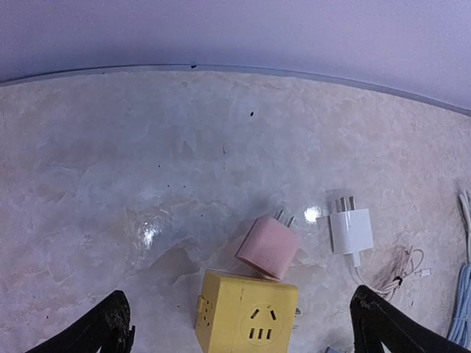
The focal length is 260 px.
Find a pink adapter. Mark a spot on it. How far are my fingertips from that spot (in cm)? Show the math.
Where the fingertips would meet: pixel (239, 305), depth ≈ 9.4 cm
Pink adapter: pixel (268, 248), depth ≈ 20.6 cm
Ahead = object depth − fingertip depth = 20.6 − 9.4 = 11.2 cm
Right of the fingertips ≈ 2.5 cm
Down from the fingertips ≈ 0.8 cm
Straight-line distance = √(ahead² + right² + down²) = √(11.2² + 2.5² + 0.8²) = 11.5 cm
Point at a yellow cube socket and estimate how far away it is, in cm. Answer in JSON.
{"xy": [246, 312], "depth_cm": 15.5}
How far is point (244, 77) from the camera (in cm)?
27.6
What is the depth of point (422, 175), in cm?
32.9
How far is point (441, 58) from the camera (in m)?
0.289
